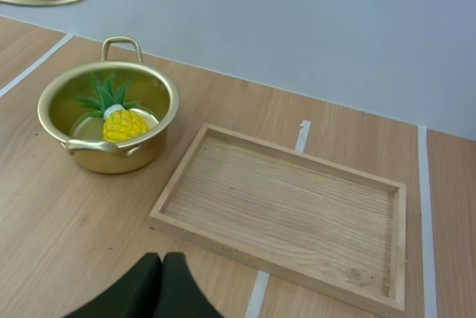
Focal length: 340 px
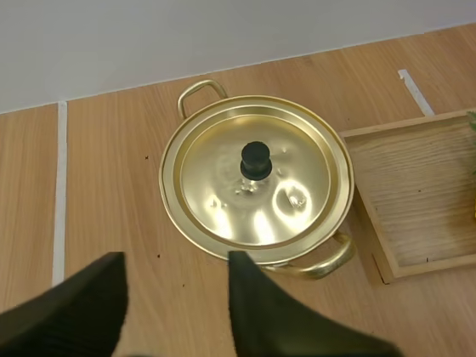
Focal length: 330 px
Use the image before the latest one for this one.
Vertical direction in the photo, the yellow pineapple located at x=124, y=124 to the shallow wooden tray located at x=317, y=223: down.
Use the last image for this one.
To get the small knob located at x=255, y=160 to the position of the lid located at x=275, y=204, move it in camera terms 0.7in right, 1.4in down and 0.4in forward.
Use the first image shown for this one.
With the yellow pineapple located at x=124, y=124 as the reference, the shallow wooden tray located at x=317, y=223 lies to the right in the picture.
